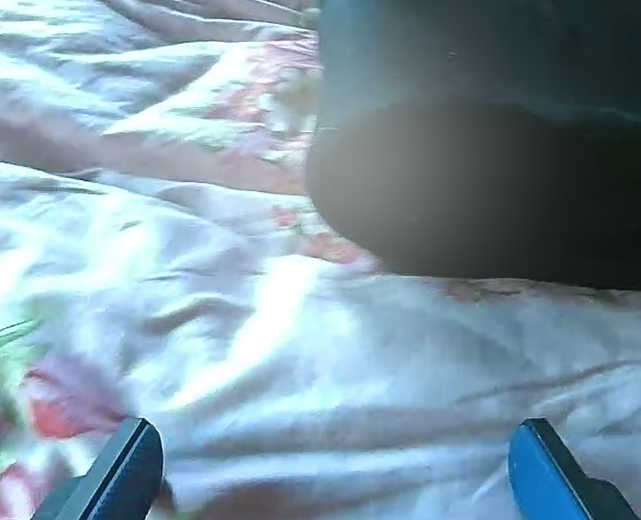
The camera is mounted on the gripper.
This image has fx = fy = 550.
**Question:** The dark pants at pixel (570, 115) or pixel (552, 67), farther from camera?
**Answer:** Pixel (552, 67).

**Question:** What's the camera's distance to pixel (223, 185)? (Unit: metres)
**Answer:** About 0.211 meters.

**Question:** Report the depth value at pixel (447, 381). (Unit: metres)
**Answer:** About 0.129 meters.

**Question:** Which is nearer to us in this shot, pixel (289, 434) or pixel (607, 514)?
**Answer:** Pixel (607, 514).

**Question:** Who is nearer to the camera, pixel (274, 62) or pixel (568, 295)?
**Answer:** Pixel (568, 295).

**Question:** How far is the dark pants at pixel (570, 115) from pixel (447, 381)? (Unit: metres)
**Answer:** About 0.092 meters.

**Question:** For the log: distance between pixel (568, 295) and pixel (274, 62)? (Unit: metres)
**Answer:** About 0.193 meters.

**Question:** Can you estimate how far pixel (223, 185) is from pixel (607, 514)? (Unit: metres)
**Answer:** About 0.176 meters.

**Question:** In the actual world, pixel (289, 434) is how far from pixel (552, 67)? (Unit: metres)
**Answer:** About 0.166 meters.

